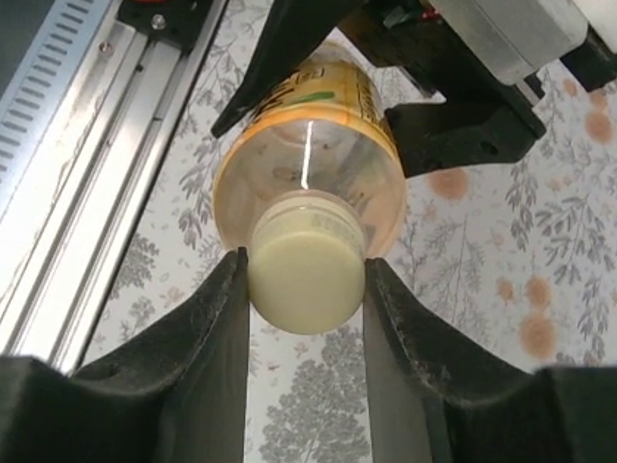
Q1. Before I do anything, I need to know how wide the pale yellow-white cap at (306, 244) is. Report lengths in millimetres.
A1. Approximately 27 millimetres.

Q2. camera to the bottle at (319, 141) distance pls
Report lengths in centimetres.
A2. Estimated at 17.0 centimetres.

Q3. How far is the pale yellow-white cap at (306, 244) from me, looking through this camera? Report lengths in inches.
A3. Looks like 5.3 inches.

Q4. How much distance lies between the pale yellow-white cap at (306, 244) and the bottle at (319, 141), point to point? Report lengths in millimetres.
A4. They're about 44 millimetres apart.

